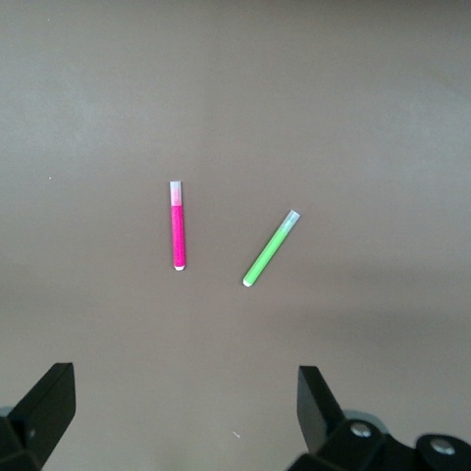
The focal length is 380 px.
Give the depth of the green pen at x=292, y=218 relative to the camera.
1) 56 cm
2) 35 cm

1

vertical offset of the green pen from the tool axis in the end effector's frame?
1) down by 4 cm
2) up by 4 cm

2

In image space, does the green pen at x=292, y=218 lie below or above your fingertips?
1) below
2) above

2

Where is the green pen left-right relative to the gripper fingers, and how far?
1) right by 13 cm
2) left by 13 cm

1

